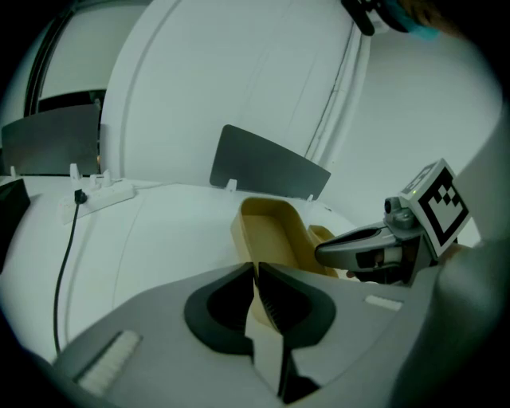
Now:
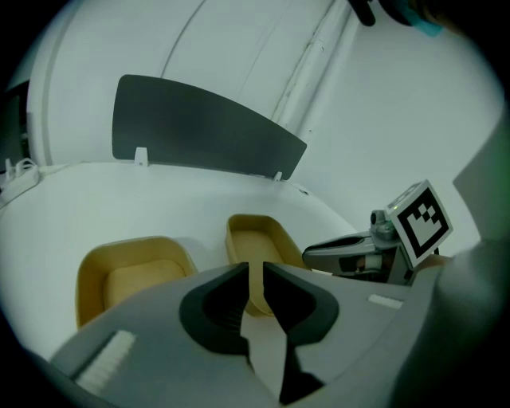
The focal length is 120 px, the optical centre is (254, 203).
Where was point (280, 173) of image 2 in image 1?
[311, 195]
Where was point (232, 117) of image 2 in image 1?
[289, 161]
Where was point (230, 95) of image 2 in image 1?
[282, 140]
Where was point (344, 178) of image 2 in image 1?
[358, 197]
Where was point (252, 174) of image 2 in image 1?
[293, 197]
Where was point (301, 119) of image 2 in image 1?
[327, 154]
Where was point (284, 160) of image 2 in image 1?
[315, 186]
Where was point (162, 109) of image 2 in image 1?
[251, 155]
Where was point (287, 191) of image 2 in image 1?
[316, 209]
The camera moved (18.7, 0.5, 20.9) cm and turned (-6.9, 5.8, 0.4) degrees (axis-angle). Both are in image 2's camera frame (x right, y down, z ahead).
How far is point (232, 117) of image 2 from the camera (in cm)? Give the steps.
Match in image 1: (289, 161)
Lens distortion: too large to triangulate
Estimated depth ~ 33.8 cm
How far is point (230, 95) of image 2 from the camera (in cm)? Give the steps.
Match in image 1: (282, 140)
Lens distortion: too large to triangulate
Estimated depth ~ 38.0 cm
